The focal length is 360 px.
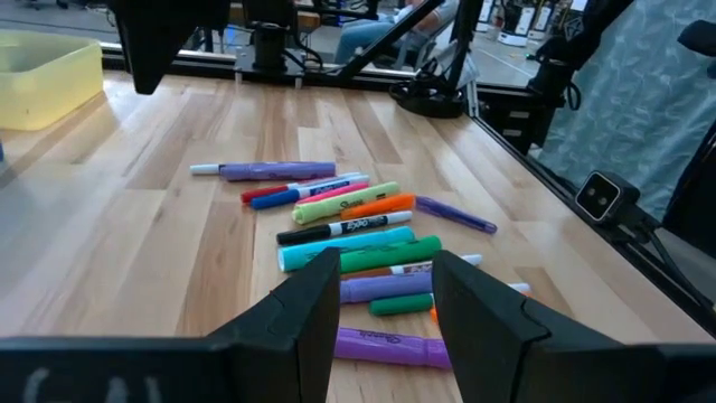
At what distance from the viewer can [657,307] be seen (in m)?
0.312

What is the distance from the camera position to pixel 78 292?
0.249 meters

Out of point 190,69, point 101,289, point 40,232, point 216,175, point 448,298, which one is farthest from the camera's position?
point 190,69

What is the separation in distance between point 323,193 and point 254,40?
16.62 inches

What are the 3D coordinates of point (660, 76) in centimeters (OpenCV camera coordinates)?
(184.4, -79.0, 220.2)

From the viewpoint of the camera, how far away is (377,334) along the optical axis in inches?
9.33

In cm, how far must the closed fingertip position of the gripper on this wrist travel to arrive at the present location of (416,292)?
18.0

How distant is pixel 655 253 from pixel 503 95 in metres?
0.526

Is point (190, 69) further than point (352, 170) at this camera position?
Yes

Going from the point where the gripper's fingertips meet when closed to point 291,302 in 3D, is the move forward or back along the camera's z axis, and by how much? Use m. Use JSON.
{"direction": "back", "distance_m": 0.040}

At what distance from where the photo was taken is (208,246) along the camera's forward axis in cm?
30.4

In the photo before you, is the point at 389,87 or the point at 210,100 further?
the point at 389,87

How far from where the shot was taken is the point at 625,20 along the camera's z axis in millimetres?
2416

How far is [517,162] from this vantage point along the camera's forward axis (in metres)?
0.534

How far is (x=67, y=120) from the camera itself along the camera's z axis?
45.8 centimetres

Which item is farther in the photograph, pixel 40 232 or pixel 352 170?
pixel 352 170

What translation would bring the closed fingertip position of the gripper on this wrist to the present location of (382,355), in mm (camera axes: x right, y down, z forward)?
(4, 76, 121)

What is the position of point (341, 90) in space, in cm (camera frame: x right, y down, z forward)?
(-3.7, -22.8, 71.7)

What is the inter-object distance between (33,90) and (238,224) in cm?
30.0

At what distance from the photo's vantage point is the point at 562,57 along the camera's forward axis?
2.594ft

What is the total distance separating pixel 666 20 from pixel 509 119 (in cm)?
220.8

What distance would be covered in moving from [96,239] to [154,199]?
6.5cm

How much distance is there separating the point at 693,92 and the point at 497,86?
2026 mm

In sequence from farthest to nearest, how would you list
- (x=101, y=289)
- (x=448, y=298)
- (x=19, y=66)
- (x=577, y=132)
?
(x=577, y=132) > (x=19, y=66) > (x=101, y=289) > (x=448, y=298)

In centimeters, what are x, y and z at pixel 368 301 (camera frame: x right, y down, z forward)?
(0.6, 7.3, 27.6)

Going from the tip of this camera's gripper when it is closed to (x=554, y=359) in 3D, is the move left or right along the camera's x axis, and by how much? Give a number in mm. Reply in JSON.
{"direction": "right", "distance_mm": 18}

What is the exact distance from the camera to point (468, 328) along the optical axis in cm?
8.1
